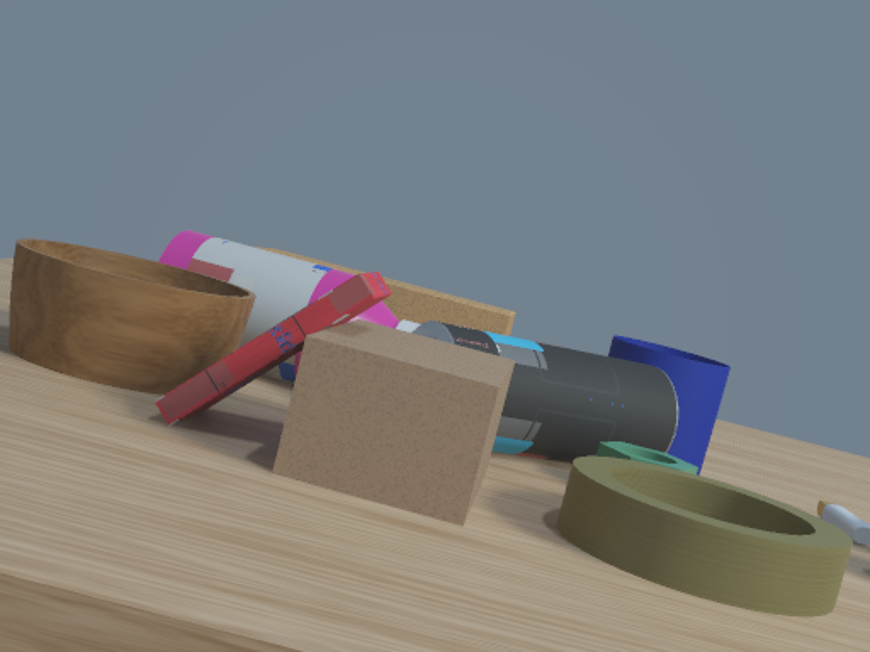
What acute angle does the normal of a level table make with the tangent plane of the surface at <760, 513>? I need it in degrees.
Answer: Roughly 0 deg.
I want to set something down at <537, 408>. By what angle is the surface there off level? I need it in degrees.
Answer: Roughly 89 deg.
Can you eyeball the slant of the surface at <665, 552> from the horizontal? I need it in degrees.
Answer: Roughly 90 deg.
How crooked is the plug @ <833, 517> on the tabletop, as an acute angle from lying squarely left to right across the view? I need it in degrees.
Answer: Roughly 87 deg.
